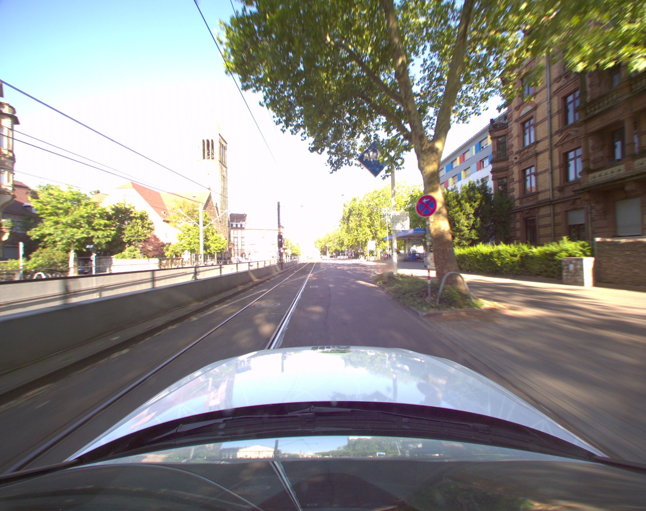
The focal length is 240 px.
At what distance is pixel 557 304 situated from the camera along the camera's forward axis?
6157 millimetres

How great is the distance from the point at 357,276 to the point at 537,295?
1181 centimetres

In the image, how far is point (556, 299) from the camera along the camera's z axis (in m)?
6.82

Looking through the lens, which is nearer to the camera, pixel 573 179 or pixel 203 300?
pixel 203 300

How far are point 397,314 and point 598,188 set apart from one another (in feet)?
47.1

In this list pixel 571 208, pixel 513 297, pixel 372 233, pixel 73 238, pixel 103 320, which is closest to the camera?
pixel 103 320

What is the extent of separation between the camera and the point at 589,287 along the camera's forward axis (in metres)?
8.37

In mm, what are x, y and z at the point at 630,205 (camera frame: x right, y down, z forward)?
(15219, -2406, 12126)

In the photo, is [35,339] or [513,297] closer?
[35,339]

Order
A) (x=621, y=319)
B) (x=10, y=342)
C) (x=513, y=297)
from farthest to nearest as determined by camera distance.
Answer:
(x=513, y=297) → (x=621, y=319) → (x=10, y=342)

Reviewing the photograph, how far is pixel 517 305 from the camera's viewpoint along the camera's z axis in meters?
6.27

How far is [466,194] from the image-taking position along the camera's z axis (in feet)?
56.8

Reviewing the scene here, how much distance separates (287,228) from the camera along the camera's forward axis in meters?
25.0

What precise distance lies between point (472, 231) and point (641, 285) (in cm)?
902

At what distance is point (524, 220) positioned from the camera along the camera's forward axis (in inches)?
723

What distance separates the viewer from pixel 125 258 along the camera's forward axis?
1462 inches

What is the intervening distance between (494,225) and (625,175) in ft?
19.0

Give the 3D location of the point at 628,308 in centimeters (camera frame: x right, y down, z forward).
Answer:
(684, 122, 548)

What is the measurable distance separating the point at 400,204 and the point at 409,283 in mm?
59829

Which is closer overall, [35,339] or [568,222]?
[35,339]

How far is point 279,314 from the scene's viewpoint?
21.4 ft

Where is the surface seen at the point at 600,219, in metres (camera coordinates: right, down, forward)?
(14.99, -1.88, 13.30)

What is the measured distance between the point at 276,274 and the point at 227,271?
14.2 meters
